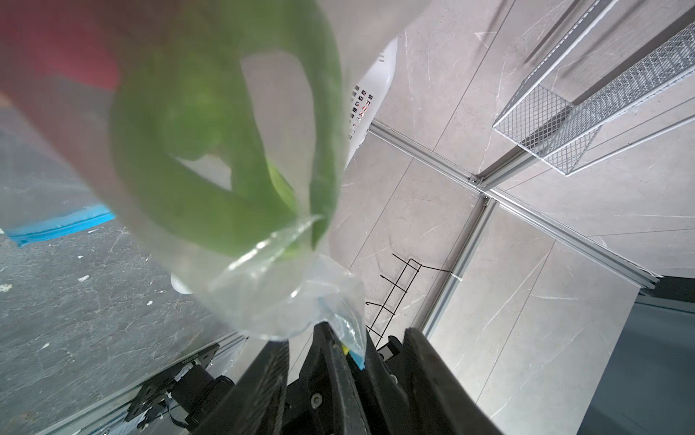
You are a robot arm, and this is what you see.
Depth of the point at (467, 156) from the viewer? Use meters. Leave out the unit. 0.737
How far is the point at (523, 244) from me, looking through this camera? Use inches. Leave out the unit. 30.6
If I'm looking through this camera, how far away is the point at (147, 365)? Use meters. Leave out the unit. 0.401
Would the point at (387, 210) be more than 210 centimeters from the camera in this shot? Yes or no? no
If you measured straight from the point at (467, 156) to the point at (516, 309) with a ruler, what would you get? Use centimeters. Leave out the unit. 46.6
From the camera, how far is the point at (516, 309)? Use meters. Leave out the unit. 0.750
